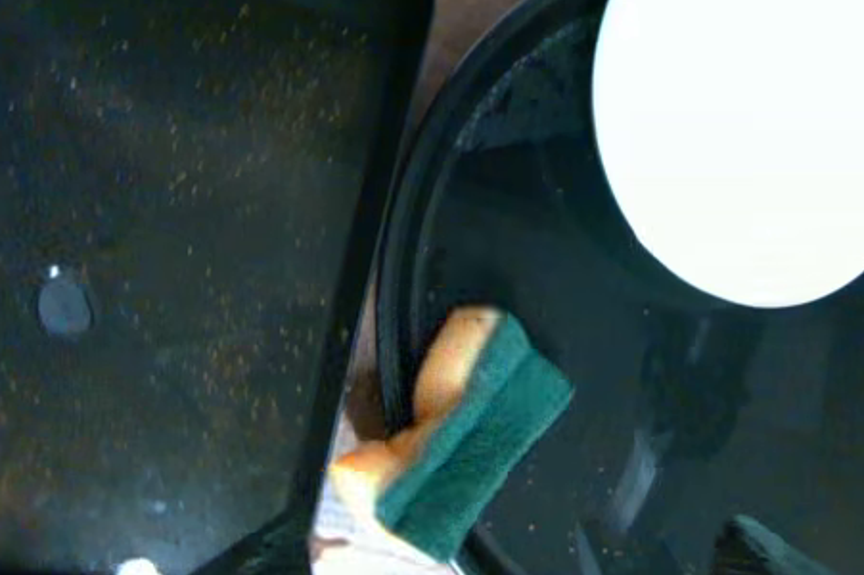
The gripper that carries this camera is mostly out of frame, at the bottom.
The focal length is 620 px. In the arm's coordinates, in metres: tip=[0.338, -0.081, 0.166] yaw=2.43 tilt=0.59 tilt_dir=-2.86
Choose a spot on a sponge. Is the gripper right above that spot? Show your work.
Sponge: pixel (416, 482)
Going straight down, the gripper lands at: (365, 417)
Gap right in the image ~ 0.013 m
Gap up in the image ~ -0.018 m
Image right, in the arm's axes = (cos(yaw), sin(yaw)) = (cos(2.43), sin(2.43)) = (-0.757, 0.653)
Image up, in the arm's axes = (-sin(yaw), cos(yaw)) = (-0.653, -0.757)
Move = gap right * image right + gap up * image up = 0.013 * (-0.757, 0.653) + (-0.018) * (-0.653, -0.757) = (0.002, 0.022) m
Target = tip + move = (0.338, -0.081) + (0.002, 0.022) = (0.340, -0.059) m
Length of the move = sqrt(0.002**2 + 0.022**2) = 0.022 m
Lined up (within 0.02 m)? 0.022 >= 0.02, so no
